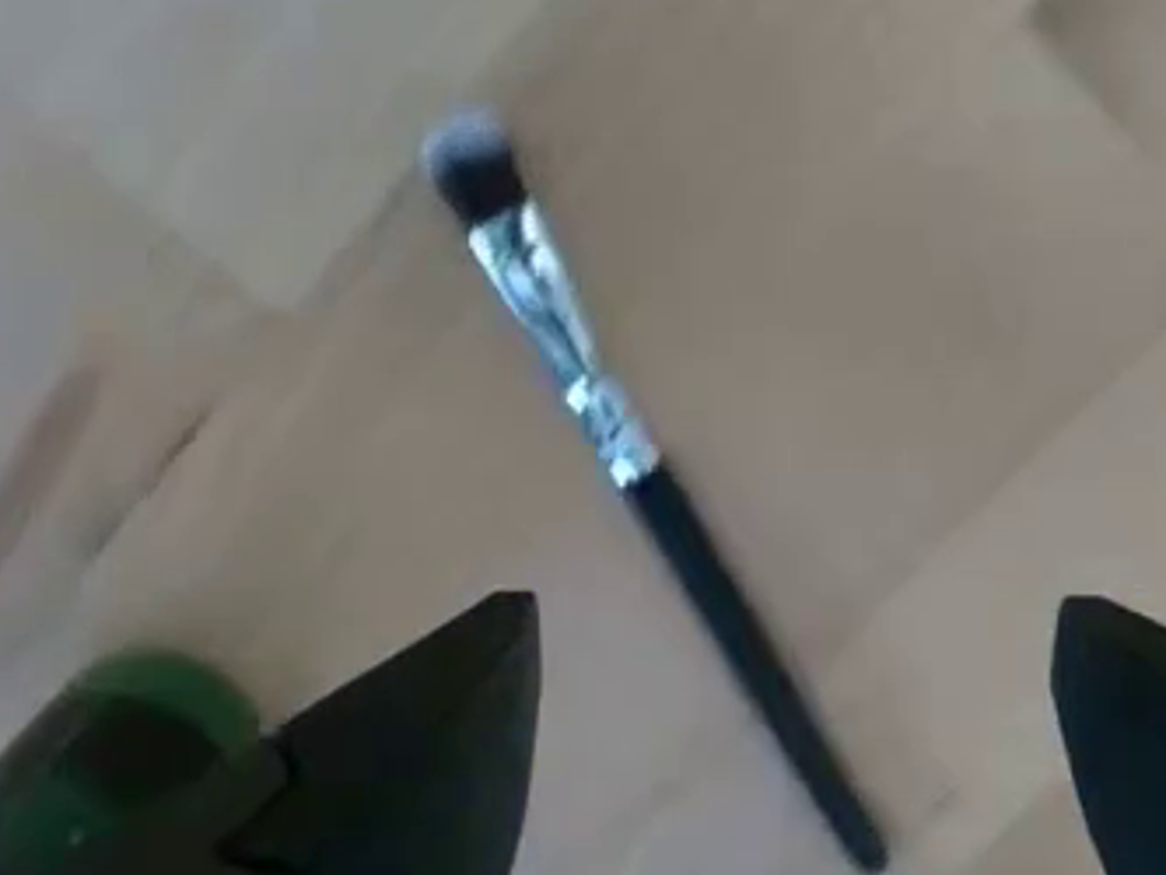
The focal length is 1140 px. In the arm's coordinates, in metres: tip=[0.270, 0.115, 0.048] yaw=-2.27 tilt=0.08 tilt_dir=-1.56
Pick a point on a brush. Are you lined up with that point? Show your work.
Brush: at (470, 162)
Where the gripper would land: (748, 447)
Error right in the picture ~ -0.038 m
Error up in the picture ~ 0.041 m
Picture right, in the arm's axes = (cos(yaw), sin(yaw)) = (cos(-2.27), sin(-2.27)) = (-0.644, -0.765)
Picture up, in the arm's axes = (-sin(yaw), cos(yaw)) = (0.765, -0.644)
Move = error right * picture right + error up * picture up = -0.038 * (-0.644, -0.765) + 0.041 * (0.765, -0.644) = (0.056, 0.003) m
New position = tip + move = (0.270, 0.115) + (0.056, 0.003) = (0.326, 0.118) m
Distance to move = sqrt(0.056**2 + 0.003**2) = 0.056 m
Lined up (within 0.02 m)? 0.056 >= 0.02, so no
